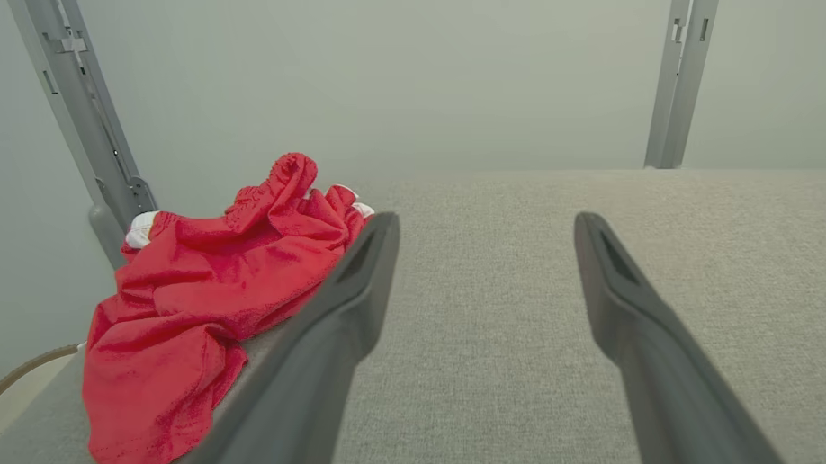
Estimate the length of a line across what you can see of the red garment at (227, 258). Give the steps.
Actual span ≈ 23.2 cm
Edge pixels: (89, 439), (305, 157)
Span in the image = √((305 - 89)² + (439 - 157)²) = 355 px
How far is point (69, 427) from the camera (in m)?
0.240
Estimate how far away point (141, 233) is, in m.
0.350
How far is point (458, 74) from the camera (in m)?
0.752
